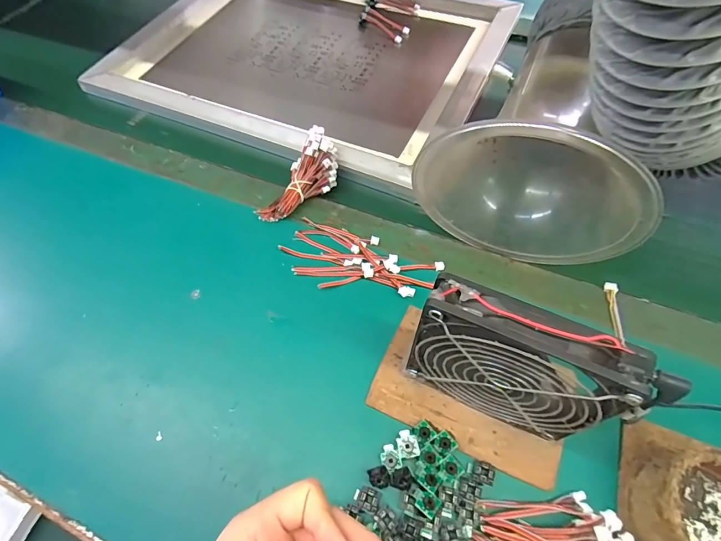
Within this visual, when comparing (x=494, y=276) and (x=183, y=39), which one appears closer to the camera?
(x=494, y=276)

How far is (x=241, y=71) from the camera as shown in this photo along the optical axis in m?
0.584

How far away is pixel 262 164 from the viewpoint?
1.721ft

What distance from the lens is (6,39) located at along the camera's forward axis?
69.5 centimetres

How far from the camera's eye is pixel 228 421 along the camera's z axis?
30.8cm

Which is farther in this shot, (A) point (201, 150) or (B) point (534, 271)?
(A) point (201, 150)

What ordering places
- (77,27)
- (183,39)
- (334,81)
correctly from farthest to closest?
(77,27) > (183,39) > (334,81)

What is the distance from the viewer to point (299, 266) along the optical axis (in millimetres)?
388

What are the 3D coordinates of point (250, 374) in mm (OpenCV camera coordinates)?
(-93, 88, 328)

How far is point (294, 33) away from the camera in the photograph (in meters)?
0.633

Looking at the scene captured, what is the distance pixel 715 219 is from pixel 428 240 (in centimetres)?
30.5

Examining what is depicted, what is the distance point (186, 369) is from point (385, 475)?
18.3 cm

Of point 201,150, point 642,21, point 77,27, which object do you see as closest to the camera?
point 642,21

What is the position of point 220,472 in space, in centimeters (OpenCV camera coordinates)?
(-10.5, 15.0, 28.8)

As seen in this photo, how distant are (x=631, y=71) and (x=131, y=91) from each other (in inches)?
22.54

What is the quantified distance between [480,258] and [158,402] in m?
0.317

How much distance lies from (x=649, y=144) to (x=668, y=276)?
192 mm

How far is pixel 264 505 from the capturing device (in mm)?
193

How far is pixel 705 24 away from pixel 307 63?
0.510 metres

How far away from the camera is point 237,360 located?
1.097ft

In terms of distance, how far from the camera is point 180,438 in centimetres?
30.1

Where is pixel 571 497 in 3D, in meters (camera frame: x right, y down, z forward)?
(0.145, 0.157, 0.279)

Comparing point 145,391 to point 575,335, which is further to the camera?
point 145,391
